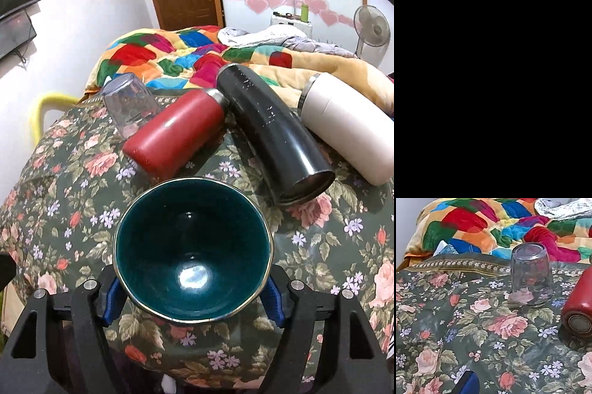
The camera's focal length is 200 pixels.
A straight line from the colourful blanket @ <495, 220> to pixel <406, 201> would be 1248 mm long.
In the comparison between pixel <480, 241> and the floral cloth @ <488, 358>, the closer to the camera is the floral cloth @ <488, 358>.
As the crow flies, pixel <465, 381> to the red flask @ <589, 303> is 182 mm.
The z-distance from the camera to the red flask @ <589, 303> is 220 mm.
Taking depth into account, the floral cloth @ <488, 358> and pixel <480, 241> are 462 mm apart.
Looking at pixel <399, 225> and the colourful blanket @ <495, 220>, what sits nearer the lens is the colourful blanket @ <495, 220>.
